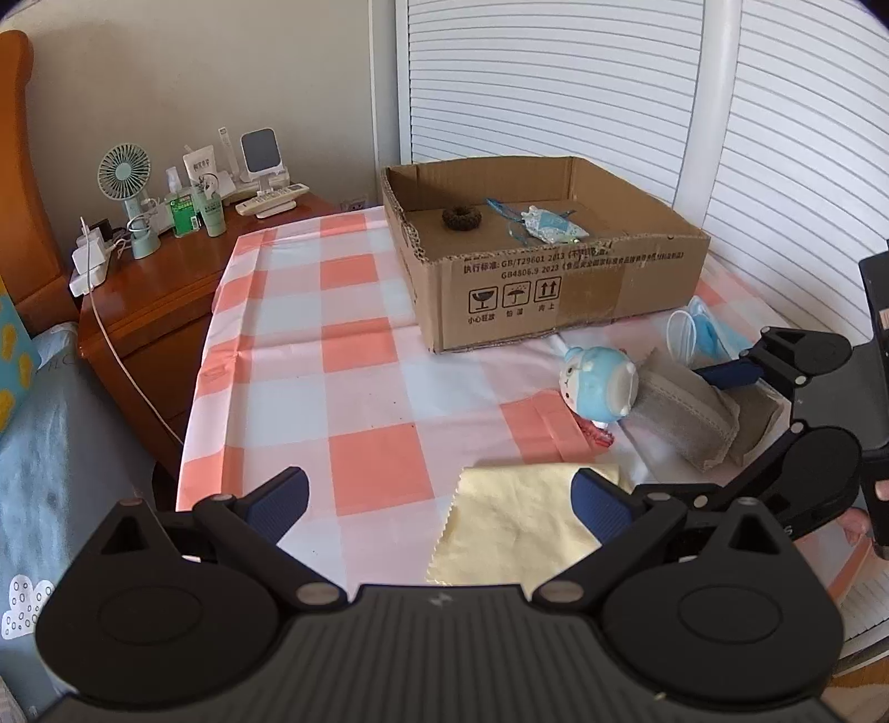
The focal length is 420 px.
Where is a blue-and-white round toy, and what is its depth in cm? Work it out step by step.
Location: (597, 380)
Edges: (588, 420), (608, 347)
Apparent span = sqrt((608 - 588)**2 + (420 - 347)**2) = 76 px
Actual span ~ 4.5 cm
Depth = focal length * actual span / apparent span = 420 * 4.5 / 76 = 24.9 cm
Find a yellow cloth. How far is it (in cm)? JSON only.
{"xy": [514, 525], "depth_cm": 20.5}
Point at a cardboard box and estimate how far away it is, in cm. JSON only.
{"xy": [479, 287], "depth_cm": 26.4}
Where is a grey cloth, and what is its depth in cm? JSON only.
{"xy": [677, 405], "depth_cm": 23.5}
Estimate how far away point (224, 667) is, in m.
0.04
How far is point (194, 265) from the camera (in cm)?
53.1
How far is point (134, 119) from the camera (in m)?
0.55
